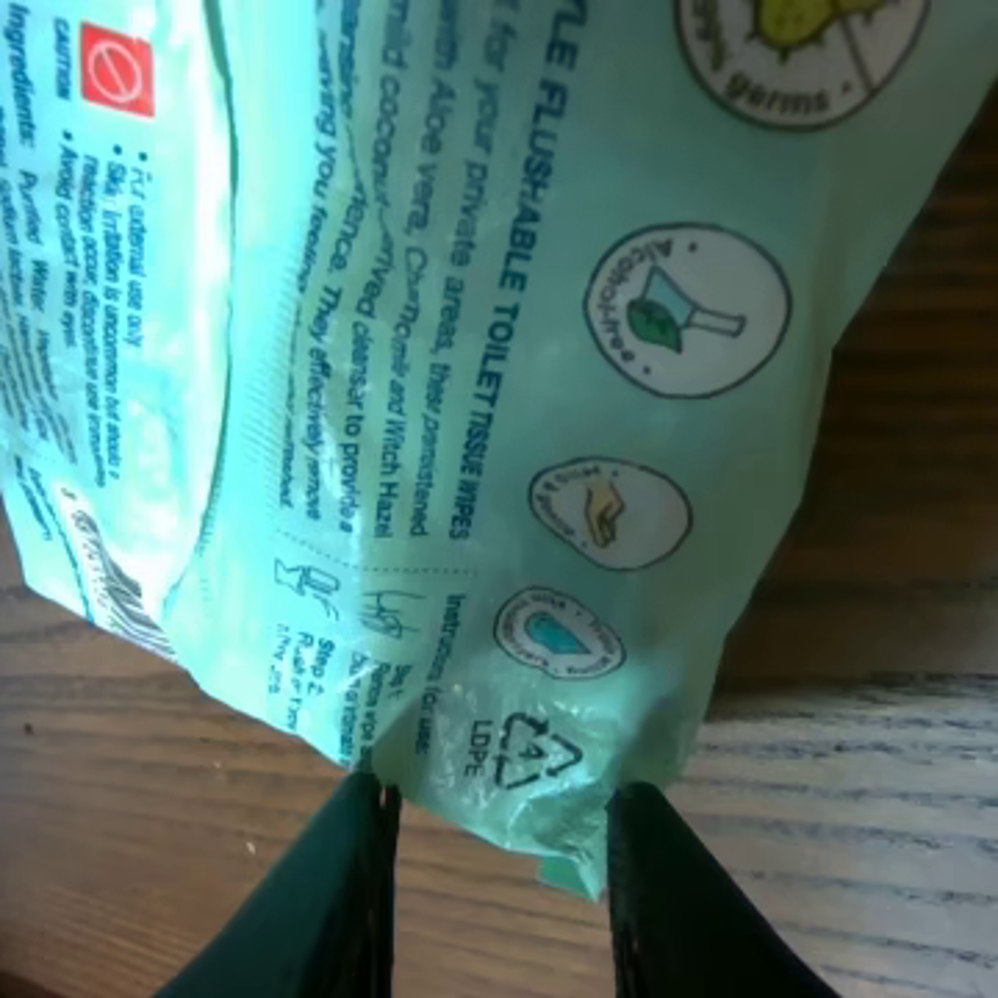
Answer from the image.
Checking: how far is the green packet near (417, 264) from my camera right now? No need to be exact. 6 centimeters
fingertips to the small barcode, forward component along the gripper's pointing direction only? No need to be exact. 1 centimeter
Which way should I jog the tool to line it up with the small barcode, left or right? left
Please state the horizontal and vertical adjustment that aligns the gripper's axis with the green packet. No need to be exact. left 1 centimeter / up 6 centimeters
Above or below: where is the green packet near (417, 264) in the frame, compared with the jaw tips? above
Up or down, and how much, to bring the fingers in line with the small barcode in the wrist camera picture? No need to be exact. up 2 centimeters
